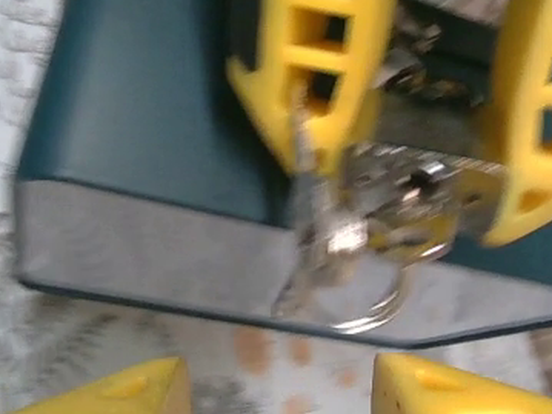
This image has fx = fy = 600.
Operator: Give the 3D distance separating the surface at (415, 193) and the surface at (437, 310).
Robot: It comes to 8.6 cm.
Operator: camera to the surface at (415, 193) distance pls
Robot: It's 11.0 cm away.
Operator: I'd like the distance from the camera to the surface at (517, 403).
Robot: It's 7.5 cm away.
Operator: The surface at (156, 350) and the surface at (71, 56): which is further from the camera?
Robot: The farther one is the surface at (156, 350).
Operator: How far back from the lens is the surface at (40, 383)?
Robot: Roughly 25.4 cm from the viewpoint.
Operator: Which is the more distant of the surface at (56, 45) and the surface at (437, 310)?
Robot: The surface at (437, 310) lies farther out.
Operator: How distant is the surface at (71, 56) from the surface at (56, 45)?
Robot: My estimate is 0.7 cm.
